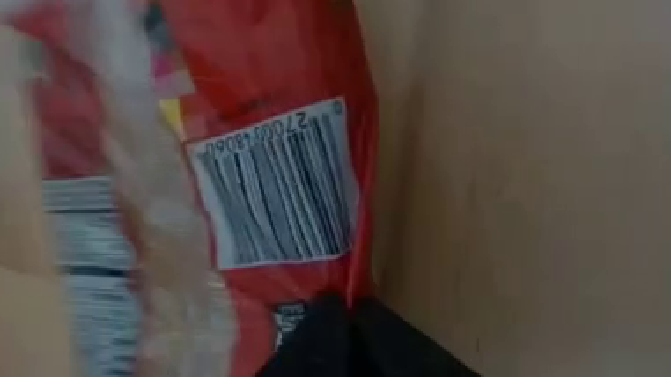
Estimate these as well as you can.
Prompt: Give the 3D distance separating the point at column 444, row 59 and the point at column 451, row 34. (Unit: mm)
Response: 5 mm

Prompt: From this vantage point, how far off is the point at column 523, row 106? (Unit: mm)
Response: 120 mm

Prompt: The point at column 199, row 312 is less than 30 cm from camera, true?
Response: yes

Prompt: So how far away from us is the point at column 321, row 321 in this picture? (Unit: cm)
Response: 8.8 cm

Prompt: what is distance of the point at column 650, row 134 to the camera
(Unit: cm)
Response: 11.3 cm

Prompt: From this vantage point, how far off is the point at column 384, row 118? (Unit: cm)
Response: 13.0 cm

